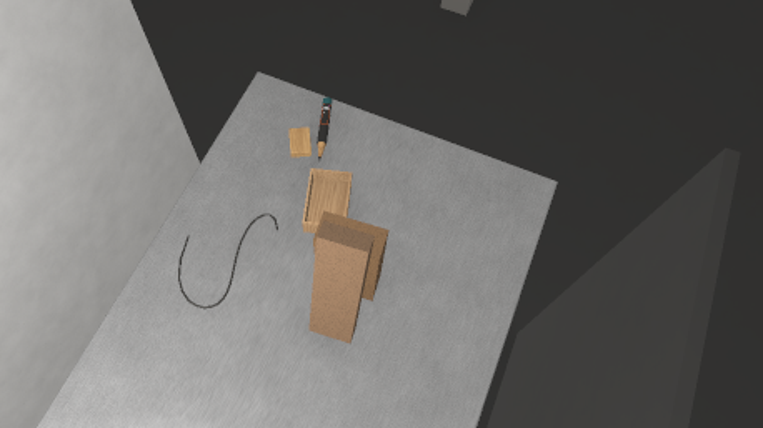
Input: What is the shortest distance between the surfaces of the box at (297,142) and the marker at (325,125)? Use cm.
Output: 1.1
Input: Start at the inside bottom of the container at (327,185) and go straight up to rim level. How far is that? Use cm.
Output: 3.4
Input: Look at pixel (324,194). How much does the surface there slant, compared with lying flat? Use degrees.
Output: 0
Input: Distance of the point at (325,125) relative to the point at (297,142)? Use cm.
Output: 6.0
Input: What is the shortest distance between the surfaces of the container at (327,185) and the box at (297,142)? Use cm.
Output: 4.5
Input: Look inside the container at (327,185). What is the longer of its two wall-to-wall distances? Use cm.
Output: 9.5
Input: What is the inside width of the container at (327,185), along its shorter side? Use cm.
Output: 6.3
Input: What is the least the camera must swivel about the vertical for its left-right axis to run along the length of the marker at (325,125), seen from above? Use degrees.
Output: 86
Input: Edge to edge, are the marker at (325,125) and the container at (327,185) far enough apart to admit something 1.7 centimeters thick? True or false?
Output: True.
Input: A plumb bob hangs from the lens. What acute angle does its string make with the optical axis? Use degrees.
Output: 25
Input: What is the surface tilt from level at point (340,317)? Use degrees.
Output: 75
